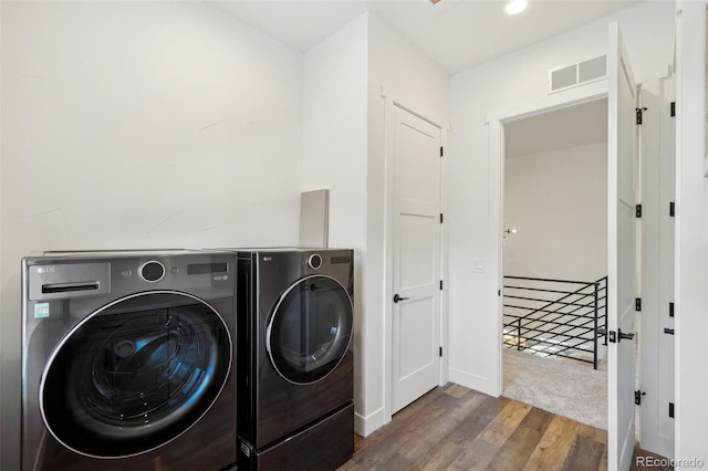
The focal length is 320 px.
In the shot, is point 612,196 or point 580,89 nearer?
point 612,196

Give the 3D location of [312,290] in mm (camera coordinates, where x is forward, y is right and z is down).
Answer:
(1737, -225, 297)

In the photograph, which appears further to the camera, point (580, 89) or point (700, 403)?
point (580, 89)

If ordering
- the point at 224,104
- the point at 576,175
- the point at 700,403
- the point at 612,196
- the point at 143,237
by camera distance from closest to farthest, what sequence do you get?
the point at 700,403 → the point at 612,196 → the point at 143,237 → the point at 224,104 → the point at 576,175

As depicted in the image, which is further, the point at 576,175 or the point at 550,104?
the point at 576,175

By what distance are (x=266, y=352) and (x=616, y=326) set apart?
1.66m

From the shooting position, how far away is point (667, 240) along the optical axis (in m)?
1.97

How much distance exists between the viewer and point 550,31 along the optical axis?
240cm

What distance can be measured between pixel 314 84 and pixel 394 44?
68cm

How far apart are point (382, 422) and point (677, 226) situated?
2.03 m

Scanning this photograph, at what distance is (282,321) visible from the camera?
162 cm

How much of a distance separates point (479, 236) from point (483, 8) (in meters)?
1.68

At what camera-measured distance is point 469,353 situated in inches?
113

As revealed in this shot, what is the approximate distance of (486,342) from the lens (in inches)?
108

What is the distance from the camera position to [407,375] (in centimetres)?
255

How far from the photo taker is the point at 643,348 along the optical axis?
6.72ft

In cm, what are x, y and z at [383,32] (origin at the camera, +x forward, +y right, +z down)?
(231, 21, -146)

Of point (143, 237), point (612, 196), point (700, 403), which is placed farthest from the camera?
point (143, 237)

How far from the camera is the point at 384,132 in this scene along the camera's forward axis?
2.30 metres

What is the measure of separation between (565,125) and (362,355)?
415 centimetres

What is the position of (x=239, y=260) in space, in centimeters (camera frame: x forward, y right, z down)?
(163, -58, 13)

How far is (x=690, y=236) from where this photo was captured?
1.05m

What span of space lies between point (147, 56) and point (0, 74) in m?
0.65
